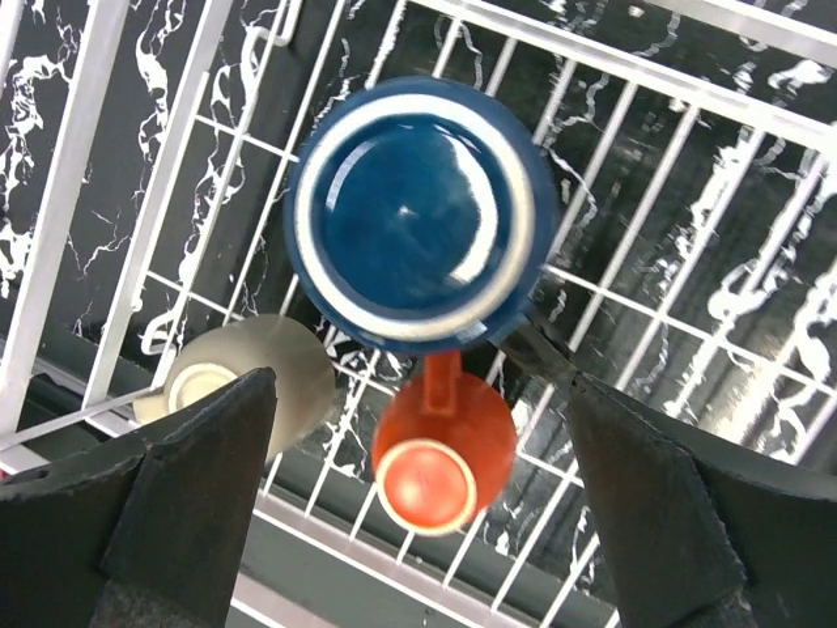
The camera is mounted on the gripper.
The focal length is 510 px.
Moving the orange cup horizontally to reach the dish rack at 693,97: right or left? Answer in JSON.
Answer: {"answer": "right"}
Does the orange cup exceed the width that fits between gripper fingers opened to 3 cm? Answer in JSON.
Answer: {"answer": true}
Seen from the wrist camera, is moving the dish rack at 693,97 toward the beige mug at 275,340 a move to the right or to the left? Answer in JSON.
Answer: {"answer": "left"}
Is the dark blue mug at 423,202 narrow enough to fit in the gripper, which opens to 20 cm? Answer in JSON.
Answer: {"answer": true}
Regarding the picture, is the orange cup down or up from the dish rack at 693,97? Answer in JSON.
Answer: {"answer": "down"}
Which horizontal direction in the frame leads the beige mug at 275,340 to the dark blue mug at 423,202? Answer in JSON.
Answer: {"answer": "right"}
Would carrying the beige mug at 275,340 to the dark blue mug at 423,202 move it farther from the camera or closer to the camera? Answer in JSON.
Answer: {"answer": "closer"}
